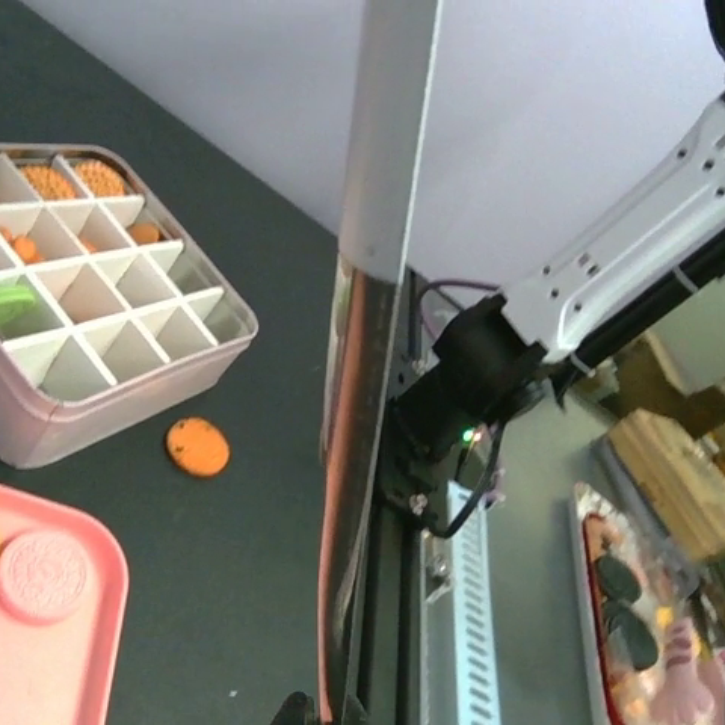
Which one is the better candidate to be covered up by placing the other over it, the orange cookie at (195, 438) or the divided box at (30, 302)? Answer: The orange cookie.
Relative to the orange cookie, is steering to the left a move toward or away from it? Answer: Toward.
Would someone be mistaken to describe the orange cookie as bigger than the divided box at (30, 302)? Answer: Yes.
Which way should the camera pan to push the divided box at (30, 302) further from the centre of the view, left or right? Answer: Right.
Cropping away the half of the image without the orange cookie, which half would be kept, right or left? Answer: Left.
